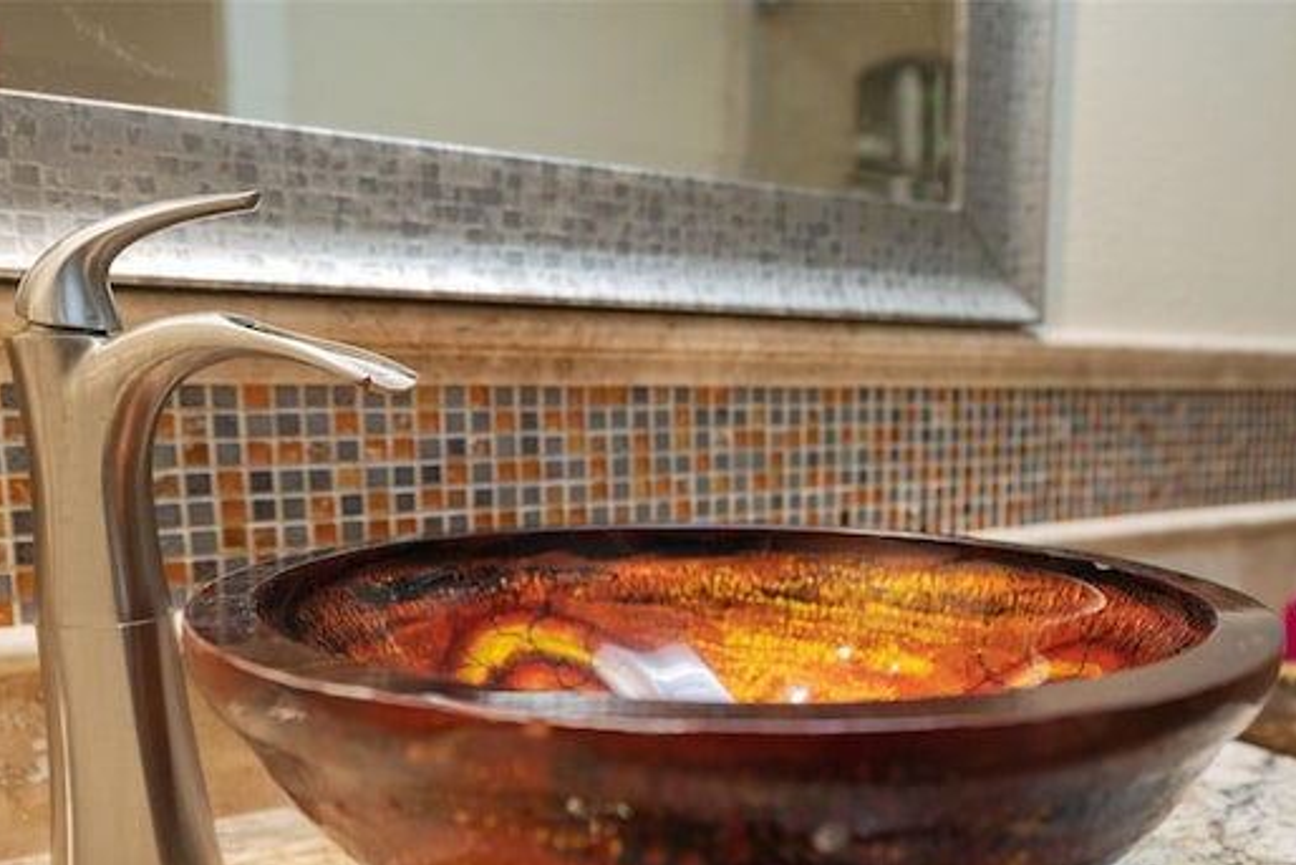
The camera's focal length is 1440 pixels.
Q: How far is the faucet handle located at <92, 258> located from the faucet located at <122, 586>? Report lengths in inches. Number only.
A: 5.7
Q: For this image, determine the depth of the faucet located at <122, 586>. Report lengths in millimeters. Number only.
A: 646
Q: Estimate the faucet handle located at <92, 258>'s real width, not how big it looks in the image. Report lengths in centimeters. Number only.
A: 4.5
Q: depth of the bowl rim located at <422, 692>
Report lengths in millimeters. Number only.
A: 459
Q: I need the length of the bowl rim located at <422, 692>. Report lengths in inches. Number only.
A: 14.2
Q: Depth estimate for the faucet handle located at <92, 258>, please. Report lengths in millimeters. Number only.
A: 631
